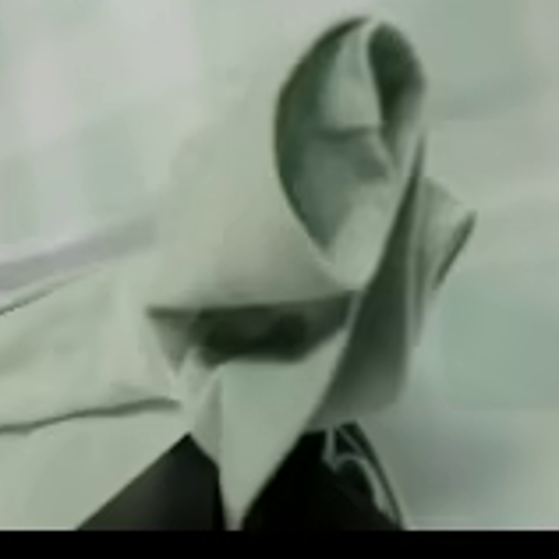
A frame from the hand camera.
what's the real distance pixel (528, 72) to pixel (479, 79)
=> approx. 1.3 cm
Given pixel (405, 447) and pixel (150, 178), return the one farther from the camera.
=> pixel (150, 178)
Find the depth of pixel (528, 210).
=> approx. 20.8 cm
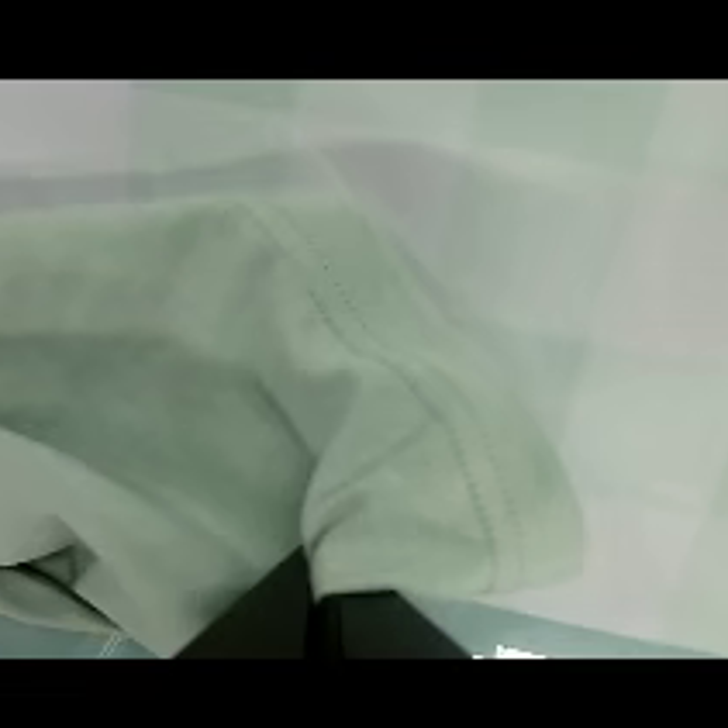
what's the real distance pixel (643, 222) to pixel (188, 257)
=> approx. 10.6 cm
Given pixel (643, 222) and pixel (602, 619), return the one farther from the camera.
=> pixel (602, 619)
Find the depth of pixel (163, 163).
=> approx. 19.3 cm
